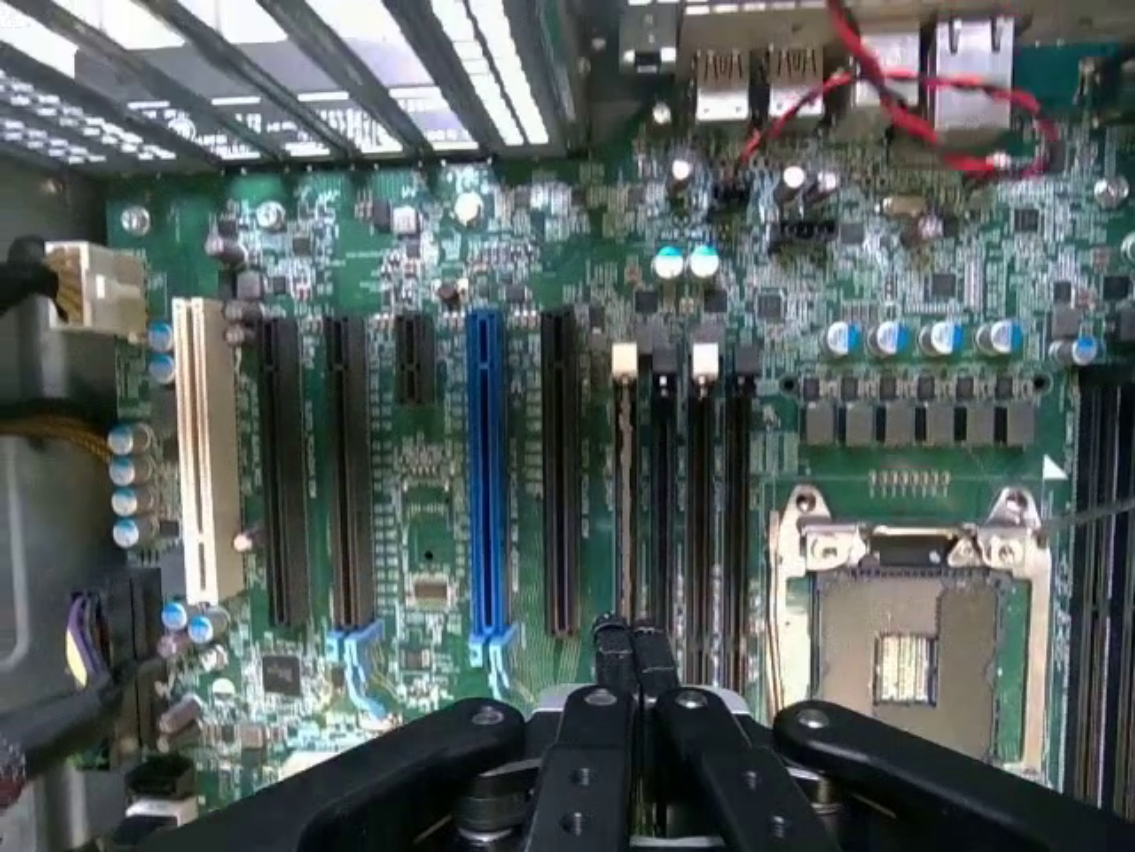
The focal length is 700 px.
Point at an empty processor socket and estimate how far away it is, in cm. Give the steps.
Location: (908, 648)
Endpoints: (772, 626), (1048, 631)
Span in the image = sqrt((1048 - 772)**2 + (631 - 626)**2) = 276 px
True span ~ 7.5 cm
Depth = focal length * true span / span in the image = 700 * 7.5 / 276 = 19.0 cm
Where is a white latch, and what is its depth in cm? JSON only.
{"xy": [625, 361], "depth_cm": 17.7}
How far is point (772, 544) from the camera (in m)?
0.194
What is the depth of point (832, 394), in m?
0.191
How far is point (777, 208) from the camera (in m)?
0.188
